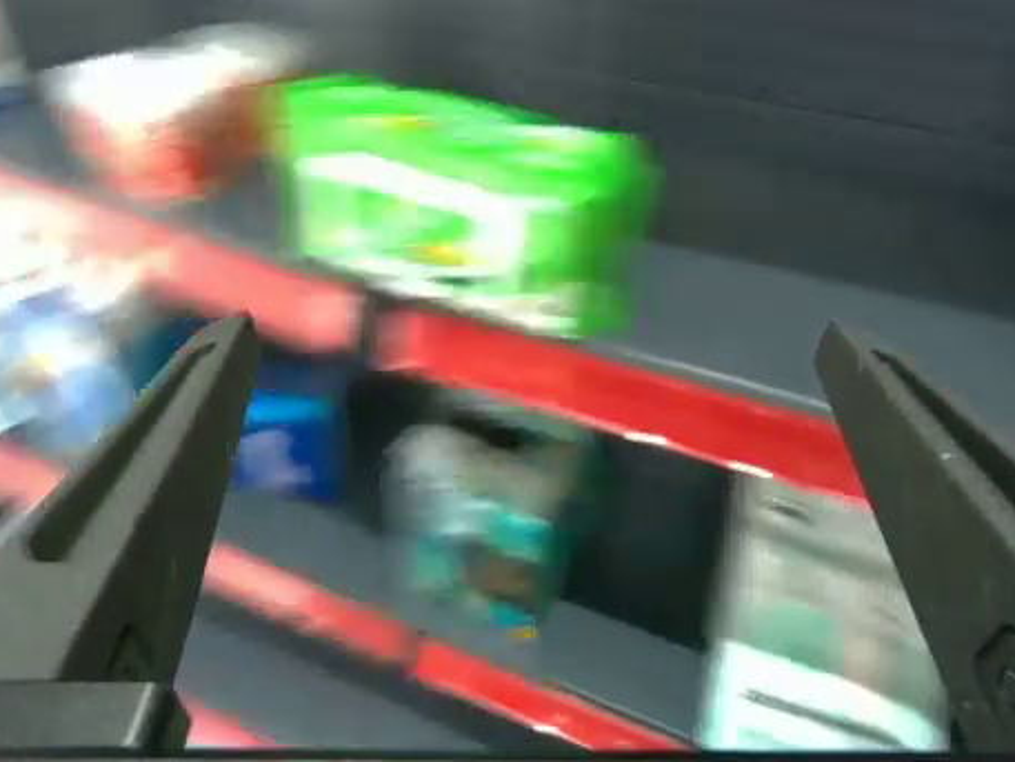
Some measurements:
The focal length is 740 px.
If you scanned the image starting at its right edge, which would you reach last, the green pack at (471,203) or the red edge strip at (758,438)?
the green pack
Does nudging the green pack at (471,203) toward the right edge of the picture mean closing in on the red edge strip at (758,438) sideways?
yes
